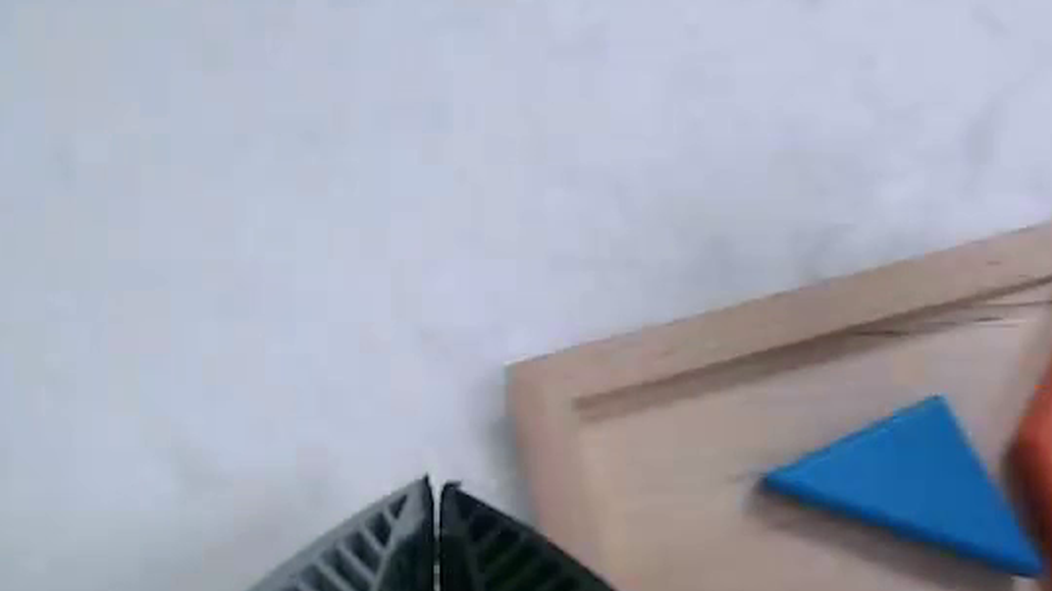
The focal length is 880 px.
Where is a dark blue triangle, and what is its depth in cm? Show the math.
Location: (909, 476)
Edge pixels: (899, 532), (945, 403)
Size in the image = sqrt((945 - 899)^2 + (532 - 403)^2) = 137 px
True size ≈ 2.5 cm
Distance from the camera = focal length * true size / size in the image = 880 * 2.5 / 137 = 16.1 cm
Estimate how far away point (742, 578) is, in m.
0.159
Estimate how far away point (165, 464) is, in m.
0.172
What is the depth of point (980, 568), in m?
0.157
